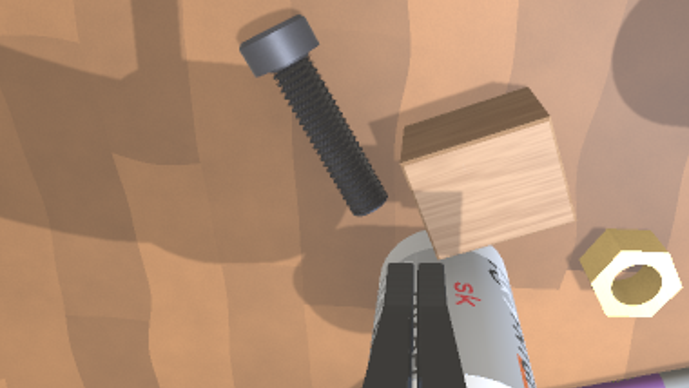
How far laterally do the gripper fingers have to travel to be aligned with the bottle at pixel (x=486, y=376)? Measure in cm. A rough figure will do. right 2 centimetres
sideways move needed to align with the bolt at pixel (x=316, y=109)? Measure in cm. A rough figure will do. left 3 centimetres
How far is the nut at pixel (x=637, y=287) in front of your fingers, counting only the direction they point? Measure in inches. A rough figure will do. 2 inches
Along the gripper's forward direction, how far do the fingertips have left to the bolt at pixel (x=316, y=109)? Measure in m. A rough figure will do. 0.05 metres
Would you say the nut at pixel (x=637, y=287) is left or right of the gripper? right
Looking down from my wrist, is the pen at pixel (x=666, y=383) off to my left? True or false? false
